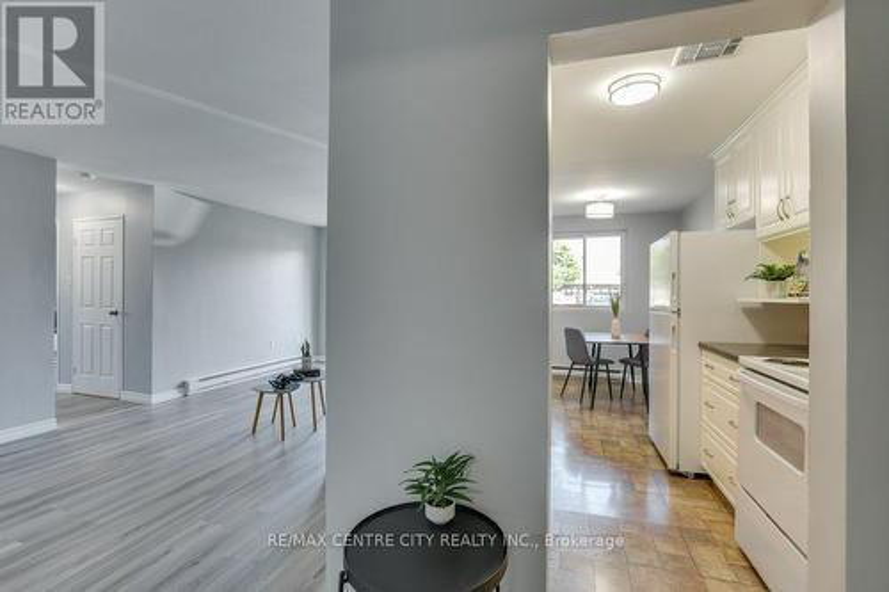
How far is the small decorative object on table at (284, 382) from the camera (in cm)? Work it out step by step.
Opposite edges: (268, 381), (299, 381)
Physical size ≈ 27.3 cm
Size in pixels = 299 − 268 = 31 px
Focal length ≈ 410 px
Depth = focal length × physical size ÷ size in pixels = 410 × 27.3 ÷ 31 = 361.1 cm
